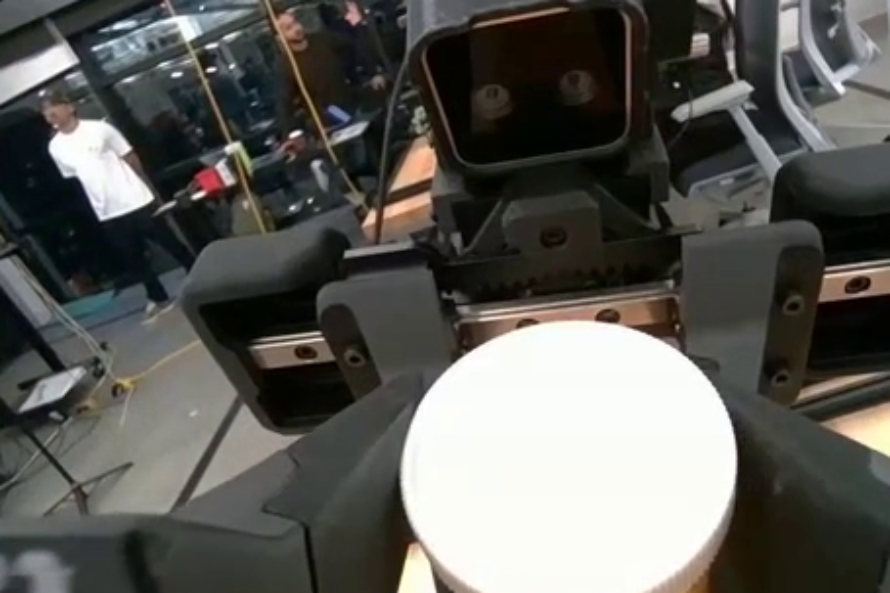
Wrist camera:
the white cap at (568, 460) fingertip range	1.1 inches.
